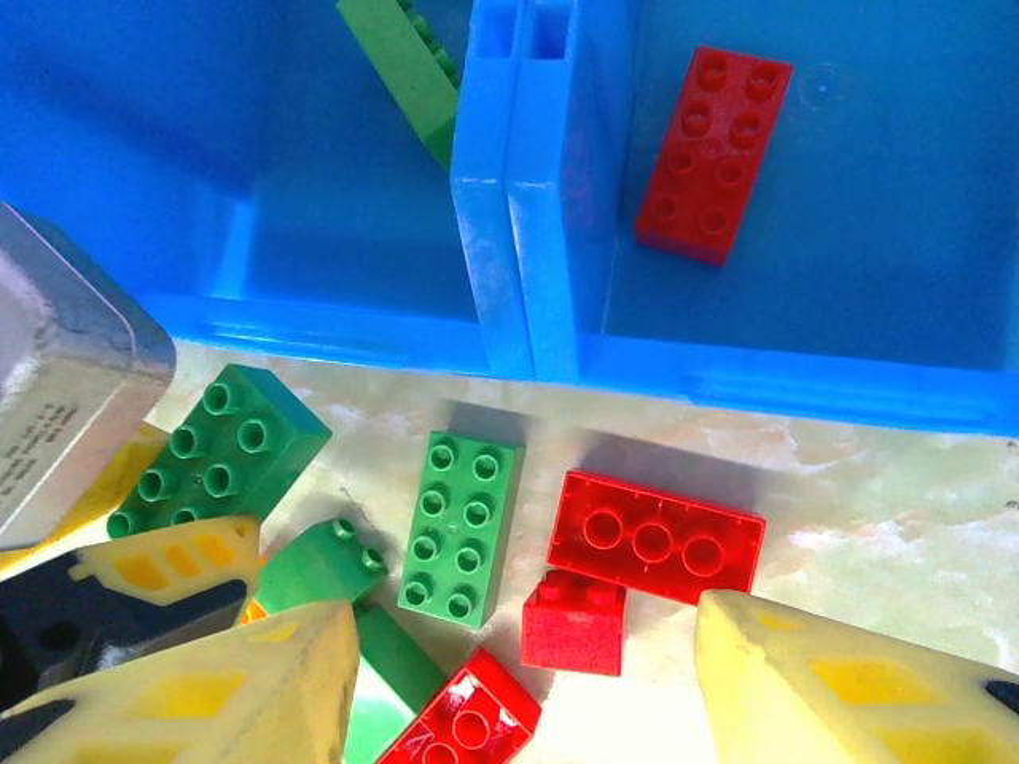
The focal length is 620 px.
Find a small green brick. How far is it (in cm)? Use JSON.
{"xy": [416, 67], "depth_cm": 21.3}
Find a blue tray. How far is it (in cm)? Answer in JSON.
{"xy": [862, 303], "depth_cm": 20.4}
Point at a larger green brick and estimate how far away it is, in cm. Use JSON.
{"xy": [398, 677], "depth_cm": 21.1}
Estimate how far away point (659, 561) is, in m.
0.197
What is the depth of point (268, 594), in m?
0.219
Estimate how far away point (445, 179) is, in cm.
24.0
